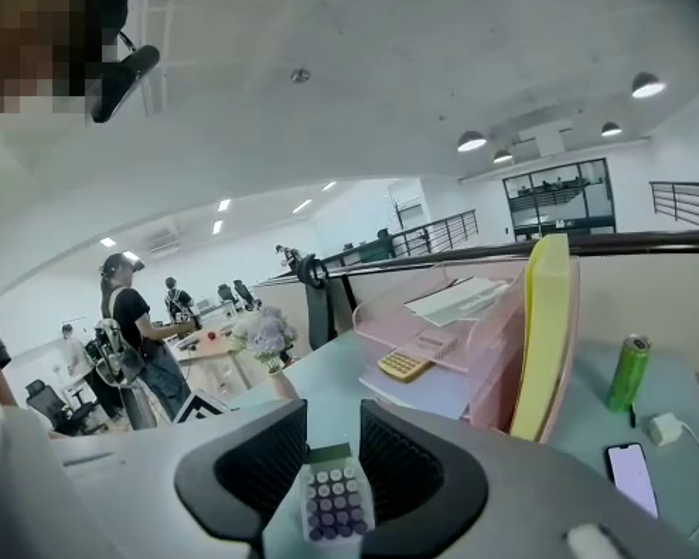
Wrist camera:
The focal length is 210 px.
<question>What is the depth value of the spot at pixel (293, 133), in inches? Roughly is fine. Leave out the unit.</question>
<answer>106</answer>
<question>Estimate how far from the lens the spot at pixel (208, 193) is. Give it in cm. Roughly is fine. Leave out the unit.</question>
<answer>215</answer>
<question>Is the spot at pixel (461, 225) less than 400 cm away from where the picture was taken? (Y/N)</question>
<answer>N</answer>
